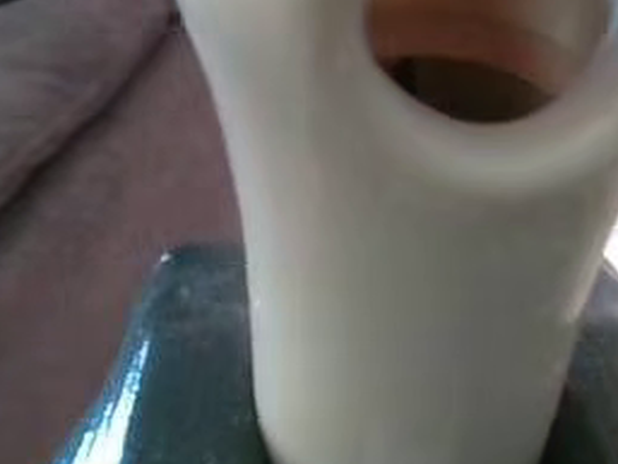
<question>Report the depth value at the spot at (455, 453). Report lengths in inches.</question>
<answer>The depth is 2.5 inches.</answer>
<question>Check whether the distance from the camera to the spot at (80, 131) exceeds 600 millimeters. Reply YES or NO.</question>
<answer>YES</answer>
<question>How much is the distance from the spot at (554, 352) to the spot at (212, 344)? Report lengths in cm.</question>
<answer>Straight line: 2.3 centimeters.</answer>
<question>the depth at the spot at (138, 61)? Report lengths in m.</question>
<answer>Approximately 0.841 meters.</answer>
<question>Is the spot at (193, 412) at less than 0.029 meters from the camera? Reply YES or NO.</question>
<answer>NO</answer>
